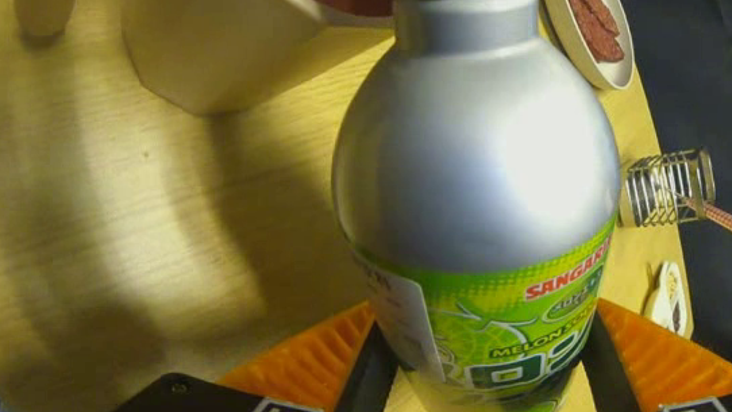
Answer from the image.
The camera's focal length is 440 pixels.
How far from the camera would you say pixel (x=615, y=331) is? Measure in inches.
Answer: Looks like 4.5 inches.
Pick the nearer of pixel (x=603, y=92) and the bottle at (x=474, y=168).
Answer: The bottle at (x=474, y=168).
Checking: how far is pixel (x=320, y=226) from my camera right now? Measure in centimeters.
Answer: I'd estimate 22.6 centimeters.
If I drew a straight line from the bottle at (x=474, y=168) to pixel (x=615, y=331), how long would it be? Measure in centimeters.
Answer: Close to 8.6 centimeters.
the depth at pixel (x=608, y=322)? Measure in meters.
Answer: Approximately 0.119 meters.
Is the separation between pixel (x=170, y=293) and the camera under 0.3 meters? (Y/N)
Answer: Y
